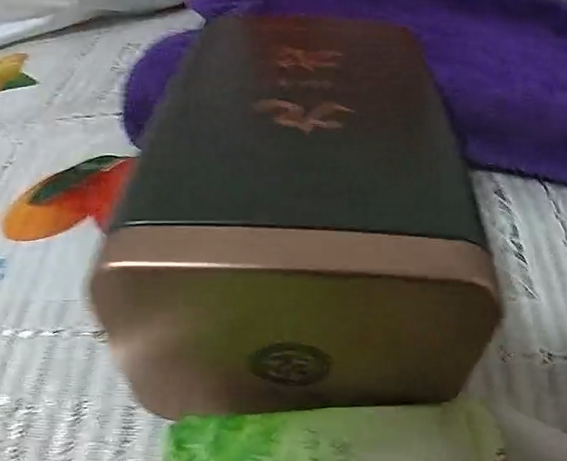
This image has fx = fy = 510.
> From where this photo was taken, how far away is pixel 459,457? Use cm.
~9.4 cm.
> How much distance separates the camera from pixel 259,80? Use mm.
~132 mm.
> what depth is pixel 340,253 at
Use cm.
~8.8 cm.
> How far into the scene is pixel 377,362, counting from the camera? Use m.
~0.103 m.
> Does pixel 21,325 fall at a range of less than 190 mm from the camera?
Yes.
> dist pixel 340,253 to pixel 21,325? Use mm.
~117 mm.
